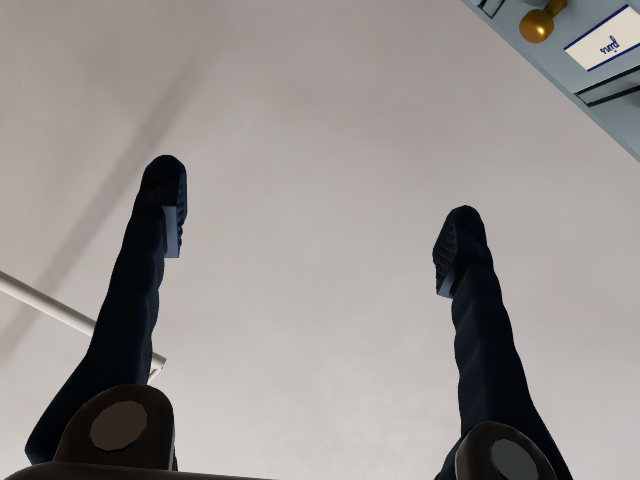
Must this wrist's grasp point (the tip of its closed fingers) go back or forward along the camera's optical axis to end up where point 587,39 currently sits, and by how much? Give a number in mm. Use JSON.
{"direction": "forward", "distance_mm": 27}

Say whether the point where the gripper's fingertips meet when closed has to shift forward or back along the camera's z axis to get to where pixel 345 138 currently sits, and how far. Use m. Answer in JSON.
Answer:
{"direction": "forward", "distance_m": 0.349}

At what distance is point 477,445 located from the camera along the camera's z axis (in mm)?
73

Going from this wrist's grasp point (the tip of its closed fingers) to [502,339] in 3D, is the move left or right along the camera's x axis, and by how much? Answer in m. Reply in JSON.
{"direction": "right", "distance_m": 0.056}

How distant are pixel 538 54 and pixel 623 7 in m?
0.082

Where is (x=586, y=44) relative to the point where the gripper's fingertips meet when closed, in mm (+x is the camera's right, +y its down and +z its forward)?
(157, -99, 31)

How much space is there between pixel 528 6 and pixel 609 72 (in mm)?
63

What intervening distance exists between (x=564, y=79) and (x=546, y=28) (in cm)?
7.7

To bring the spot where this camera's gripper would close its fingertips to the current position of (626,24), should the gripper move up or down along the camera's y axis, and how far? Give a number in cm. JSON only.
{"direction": "up", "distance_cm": 9.2}

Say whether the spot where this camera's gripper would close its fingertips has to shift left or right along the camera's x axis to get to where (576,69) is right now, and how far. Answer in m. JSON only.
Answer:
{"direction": "right", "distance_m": 0.170}

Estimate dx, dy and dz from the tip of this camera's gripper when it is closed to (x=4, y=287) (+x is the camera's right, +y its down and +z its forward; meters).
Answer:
(-0.278, 0.057, 0.136)

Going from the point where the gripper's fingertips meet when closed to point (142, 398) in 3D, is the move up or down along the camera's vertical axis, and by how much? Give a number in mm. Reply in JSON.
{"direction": "down", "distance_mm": 46}

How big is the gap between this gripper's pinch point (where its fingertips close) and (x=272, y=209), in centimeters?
39.5

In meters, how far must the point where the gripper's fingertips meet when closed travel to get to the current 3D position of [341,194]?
0.370

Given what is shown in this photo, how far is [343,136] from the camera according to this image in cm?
52.5

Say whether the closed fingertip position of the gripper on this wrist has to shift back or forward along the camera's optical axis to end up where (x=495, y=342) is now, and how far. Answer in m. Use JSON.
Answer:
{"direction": "back", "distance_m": 0.072}

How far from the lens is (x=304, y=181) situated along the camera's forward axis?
547mm

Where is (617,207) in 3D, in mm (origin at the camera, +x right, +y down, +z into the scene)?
(406, -44, 482)

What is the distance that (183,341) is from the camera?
24.88 inches

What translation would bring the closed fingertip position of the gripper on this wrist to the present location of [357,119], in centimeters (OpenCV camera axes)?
(5.6, -16.1, 34.2)
